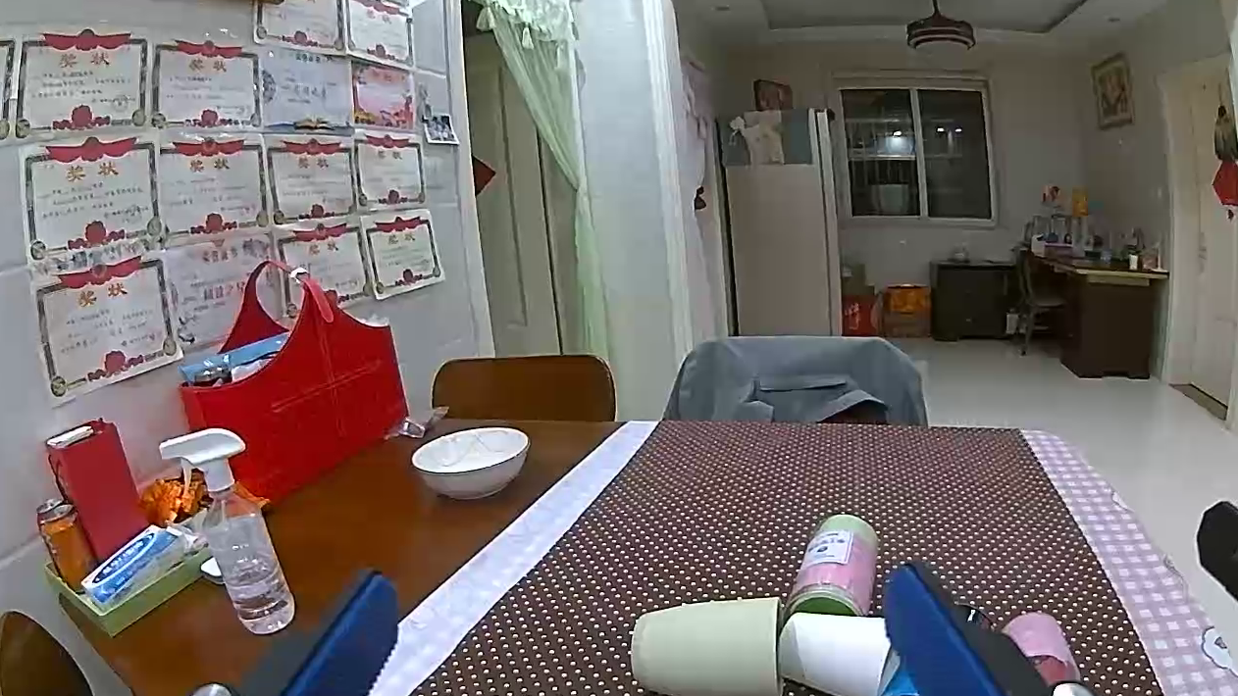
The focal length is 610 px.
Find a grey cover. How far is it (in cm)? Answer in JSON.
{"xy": [771, 376], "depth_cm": 117.9}
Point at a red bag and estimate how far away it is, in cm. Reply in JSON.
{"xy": [330, 394], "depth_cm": 94.2}
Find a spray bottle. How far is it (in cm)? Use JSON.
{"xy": [237, 531], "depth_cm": 48.9}
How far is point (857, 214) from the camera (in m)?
4.712
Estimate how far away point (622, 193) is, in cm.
247.9
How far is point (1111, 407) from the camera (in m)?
2.644
